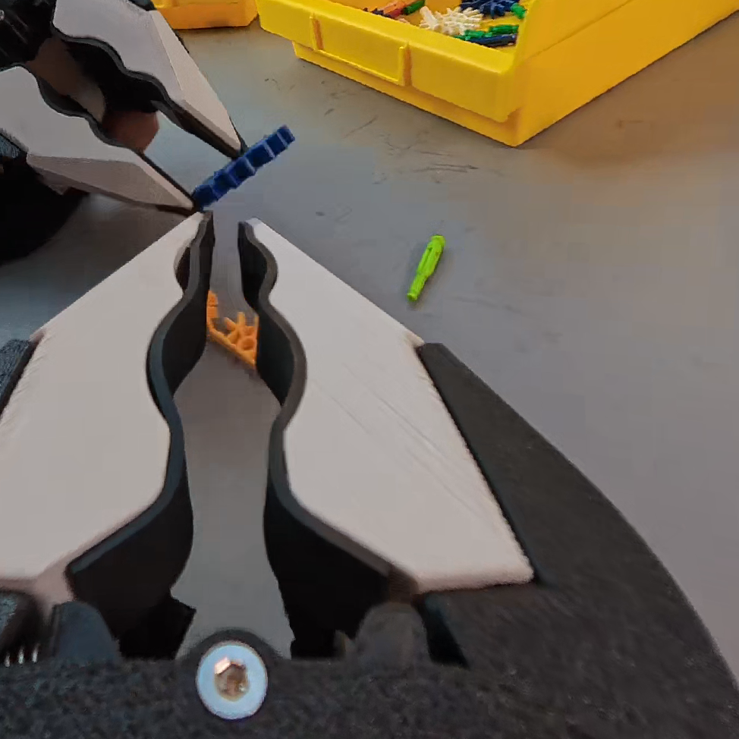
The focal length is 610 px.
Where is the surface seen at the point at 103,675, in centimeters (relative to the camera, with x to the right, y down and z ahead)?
(-2.4, 2.6, 5.2)

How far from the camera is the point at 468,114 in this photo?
1.059 ft

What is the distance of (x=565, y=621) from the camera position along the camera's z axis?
0.07 metres

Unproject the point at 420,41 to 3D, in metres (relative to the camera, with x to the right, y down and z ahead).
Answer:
(0.022, -0.165, 0.298)

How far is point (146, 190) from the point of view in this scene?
18.4 cm

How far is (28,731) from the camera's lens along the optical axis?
48 mm

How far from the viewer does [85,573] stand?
63 millimetres

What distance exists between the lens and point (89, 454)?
0.07m

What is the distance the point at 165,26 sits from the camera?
0.627 ft

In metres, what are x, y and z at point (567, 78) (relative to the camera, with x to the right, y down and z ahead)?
(0.089, -0.142, 0.306)

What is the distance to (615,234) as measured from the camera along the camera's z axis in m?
0.28

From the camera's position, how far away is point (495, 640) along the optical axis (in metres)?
0.07
